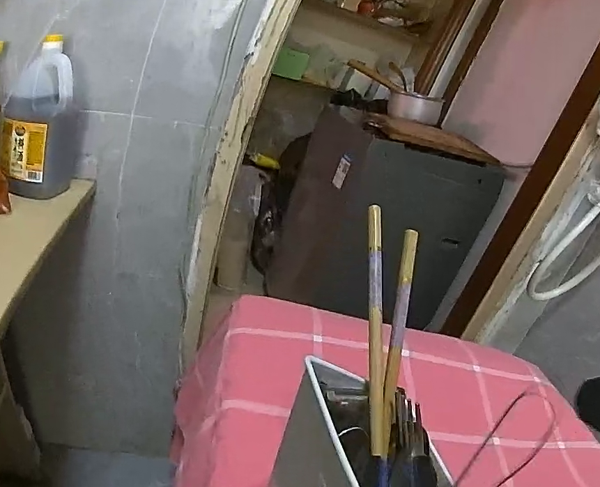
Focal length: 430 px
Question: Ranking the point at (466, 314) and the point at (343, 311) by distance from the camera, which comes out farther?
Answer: The point at (343, 311)

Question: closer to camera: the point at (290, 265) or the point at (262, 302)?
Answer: The point at (262, 302)

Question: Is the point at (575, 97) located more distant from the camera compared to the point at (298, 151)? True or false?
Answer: False

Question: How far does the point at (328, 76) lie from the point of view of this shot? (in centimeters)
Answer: 189 centimetres

